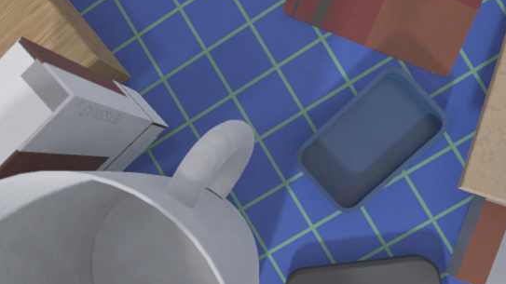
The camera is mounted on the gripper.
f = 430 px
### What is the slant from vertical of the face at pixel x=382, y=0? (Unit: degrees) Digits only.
90

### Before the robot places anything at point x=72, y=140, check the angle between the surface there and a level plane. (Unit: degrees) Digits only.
90

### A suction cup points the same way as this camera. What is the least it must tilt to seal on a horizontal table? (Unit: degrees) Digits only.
7

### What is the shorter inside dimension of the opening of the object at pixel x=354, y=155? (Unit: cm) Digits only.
3.6

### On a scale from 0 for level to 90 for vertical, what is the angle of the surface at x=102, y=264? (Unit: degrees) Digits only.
0

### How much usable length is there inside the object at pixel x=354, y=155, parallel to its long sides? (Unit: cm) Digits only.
6.1

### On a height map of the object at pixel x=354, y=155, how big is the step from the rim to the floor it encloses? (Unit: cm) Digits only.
0.9

